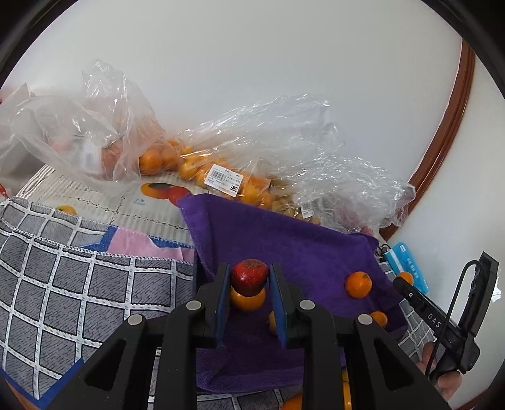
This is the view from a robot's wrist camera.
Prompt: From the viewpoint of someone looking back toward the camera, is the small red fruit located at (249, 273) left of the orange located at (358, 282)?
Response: no

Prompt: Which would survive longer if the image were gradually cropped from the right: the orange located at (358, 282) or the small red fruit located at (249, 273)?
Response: the small red fruit

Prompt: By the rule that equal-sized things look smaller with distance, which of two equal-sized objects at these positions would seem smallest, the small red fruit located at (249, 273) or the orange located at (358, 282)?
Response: the orange

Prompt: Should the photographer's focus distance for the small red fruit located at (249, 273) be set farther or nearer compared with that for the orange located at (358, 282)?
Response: nearer

